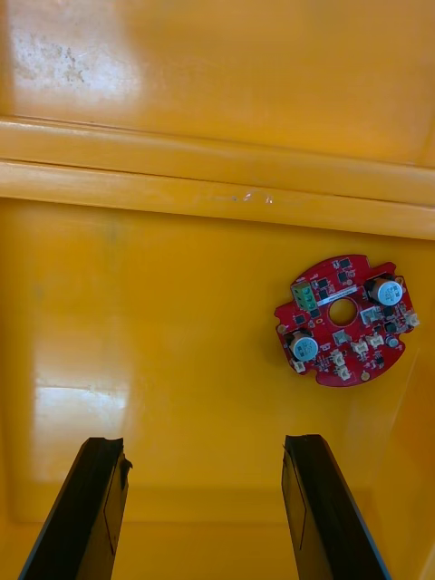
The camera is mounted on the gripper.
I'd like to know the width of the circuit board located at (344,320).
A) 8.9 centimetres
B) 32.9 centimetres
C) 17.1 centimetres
A
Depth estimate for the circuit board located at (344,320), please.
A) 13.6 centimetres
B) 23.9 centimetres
B
